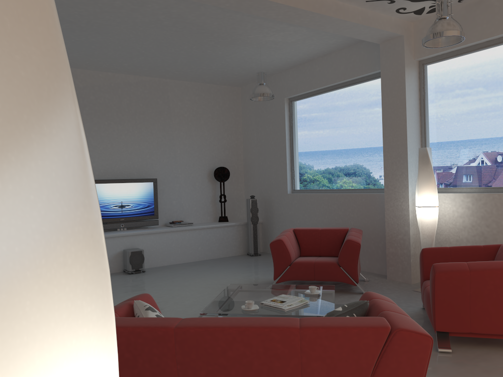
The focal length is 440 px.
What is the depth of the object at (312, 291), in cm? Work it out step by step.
Opposite edges: (305, 290), (321, 292)
True span ≈ 15.7 cm
Span in the image = √((321 - 305)² + (292 - 290)²) = 16 px
Distance = focal length · true span / span in the image = 440 · 15.7 / 16 = 431.8 cm
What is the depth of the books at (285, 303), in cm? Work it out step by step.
Opposite edges: (260, 302), (309, 304)
True span ≈ 44.5 cm
Span in the image = √((309 - 260)² + (304 - 302)²) = 49 px
Distance = focal length · true span / span in the image = 440 · 44.5 / 49 = 399.6 cm
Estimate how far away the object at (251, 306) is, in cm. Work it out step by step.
Opposite edges: (241, 307), (258, 306)
True span ≈ 15.5 cm
Span in the image = √((258 - 241)² + (307 - 306)²) = 17 px
Distance = focal length · true span / span in the image = 440 · 15.5 / 17 = 401.2 cm
